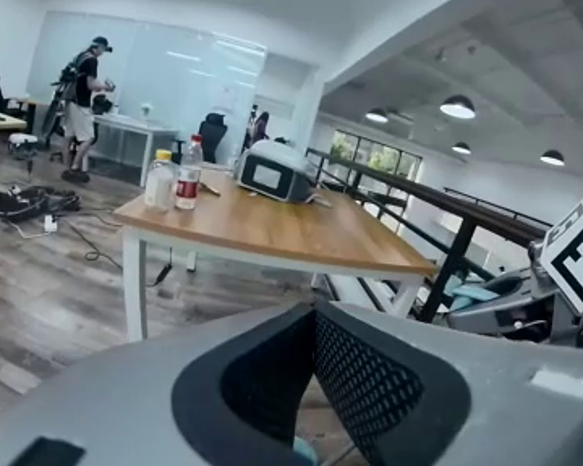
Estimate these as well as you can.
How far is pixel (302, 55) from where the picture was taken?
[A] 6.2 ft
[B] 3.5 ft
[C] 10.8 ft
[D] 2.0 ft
C
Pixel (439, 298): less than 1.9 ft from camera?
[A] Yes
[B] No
B
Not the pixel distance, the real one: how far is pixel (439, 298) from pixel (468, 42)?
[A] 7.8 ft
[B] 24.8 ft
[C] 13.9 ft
C
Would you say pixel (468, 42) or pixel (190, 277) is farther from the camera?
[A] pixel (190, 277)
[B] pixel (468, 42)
B
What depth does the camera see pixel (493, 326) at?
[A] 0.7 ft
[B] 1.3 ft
A
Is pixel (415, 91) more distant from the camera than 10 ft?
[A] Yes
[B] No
A
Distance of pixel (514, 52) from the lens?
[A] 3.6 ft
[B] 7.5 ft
B
